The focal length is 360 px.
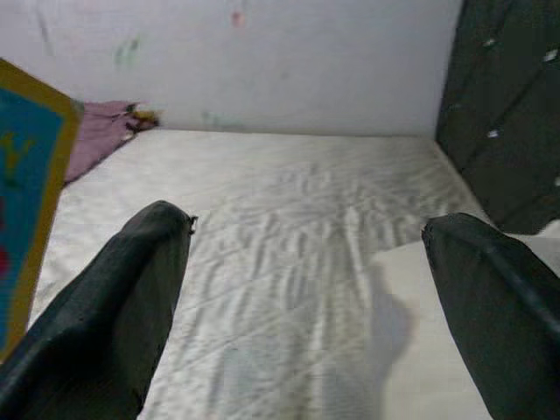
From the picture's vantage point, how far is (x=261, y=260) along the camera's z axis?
0.721 m

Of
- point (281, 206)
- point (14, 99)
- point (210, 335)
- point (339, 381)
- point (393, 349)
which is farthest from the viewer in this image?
point (281, 206)

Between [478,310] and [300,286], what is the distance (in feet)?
1.951

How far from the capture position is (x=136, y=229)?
0.077m

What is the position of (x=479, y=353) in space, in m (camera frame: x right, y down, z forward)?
(0.042, 0.031, 0.076)

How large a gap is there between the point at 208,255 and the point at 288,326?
9.59 inches

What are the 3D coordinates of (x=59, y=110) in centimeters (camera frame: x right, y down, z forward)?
(-15.6, -6.8, 25.1)

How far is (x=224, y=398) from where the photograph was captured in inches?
18.73

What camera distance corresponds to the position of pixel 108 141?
1261mm

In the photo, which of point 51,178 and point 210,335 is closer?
point 51,178

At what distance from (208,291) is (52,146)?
1.458ft

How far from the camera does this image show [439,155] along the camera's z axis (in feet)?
3.713

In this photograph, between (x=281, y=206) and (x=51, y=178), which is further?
(x=281, y=206)

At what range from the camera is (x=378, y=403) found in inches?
15.66

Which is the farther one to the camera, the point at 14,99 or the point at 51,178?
the point at 51,178

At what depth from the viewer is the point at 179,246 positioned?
0.090 meters

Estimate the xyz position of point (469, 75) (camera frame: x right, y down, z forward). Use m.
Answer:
(0.512, -0.357, 0.970)

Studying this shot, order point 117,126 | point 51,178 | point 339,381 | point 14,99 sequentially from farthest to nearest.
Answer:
point 117,126 > point 339,381 > point 51,178 > point 14,99

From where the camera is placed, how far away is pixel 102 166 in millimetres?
1127

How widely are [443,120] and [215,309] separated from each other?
963mm

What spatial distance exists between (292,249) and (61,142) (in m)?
0.543

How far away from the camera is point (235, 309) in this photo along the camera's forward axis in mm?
609

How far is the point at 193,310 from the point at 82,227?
0.404 m
